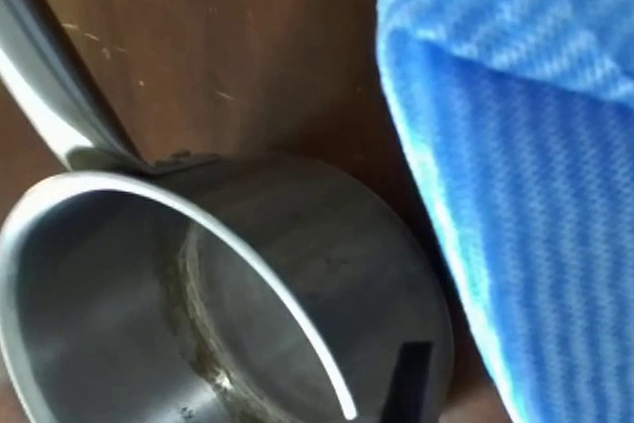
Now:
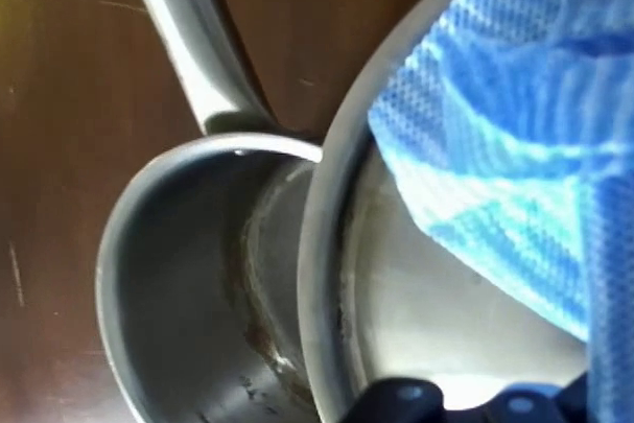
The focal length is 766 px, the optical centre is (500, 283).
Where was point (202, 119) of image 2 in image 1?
[61, 154]
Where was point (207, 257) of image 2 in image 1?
[140, 284]
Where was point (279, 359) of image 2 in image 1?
[228, 386]
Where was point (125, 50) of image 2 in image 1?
hidden
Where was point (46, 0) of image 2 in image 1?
out of view
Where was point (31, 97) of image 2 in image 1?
out of view
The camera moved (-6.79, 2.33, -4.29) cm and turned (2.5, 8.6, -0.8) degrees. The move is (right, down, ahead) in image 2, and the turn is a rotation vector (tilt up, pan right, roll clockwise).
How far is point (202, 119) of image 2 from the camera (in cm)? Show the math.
In image 1: (61, 154)
Lens distortion: small
With the camera's turn undone = (61, 154) rotated by (-2.5, -8.6, 0.8) degrees = (-102, 169)
Disparity in x = -102 - 202 = -304 px
Pixels from centre = -102 - 500 = -602 px
Depth = (focal length * move right - pixels from centre * move ahead) / disparity = (766 * (-6.79) - (-602) * (-4.29)) / (-304) = (-5201.14 - 2582.58) / (-304) = -7783.72 / (-304) = 25.6 cm
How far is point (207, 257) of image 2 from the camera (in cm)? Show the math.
In image 1: (140, 284)
Lens distortion: small
With the camera's turn undone = (140, 284) rotated by (-2.5, -8.6, 0.8) degrees = (-13, 313)
Disparity in x = -13 - 207 = -220 px
Pixels from centre = -13 - 500 = -513 px
Depth = (focal length * move right - pixels from centre * move ahead) / disparity = (766 * (-6.79) - (-513) * (-4.29)) / (-220) = (-5201.14 - 2200.77) / (-220) = -7401.91 / (-220) = 33.6 cm
